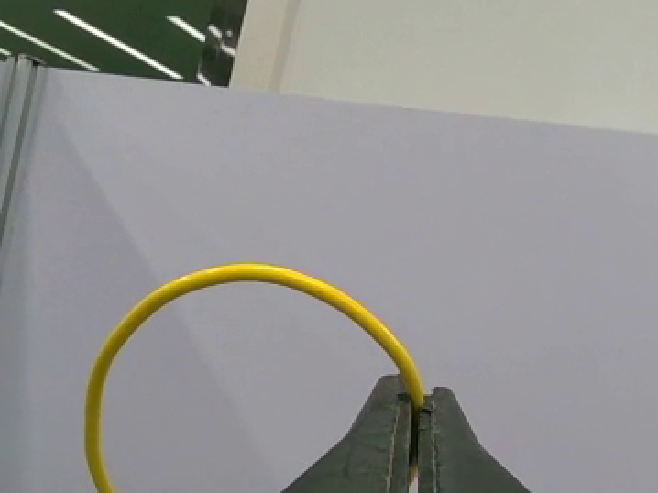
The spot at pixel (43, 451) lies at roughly 34.3 in from the camera.
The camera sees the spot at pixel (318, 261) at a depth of 29.0 in.
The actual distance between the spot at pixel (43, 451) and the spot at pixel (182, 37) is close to 132.3 in.
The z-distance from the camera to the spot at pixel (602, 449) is 22.5 in.
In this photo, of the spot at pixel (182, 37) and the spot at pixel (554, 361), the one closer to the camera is the spot at pixel (554, 361).
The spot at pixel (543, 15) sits 29.4 in from the camera.
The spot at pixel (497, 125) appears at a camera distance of 26.5 in.
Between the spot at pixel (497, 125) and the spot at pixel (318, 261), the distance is 8.7 in.
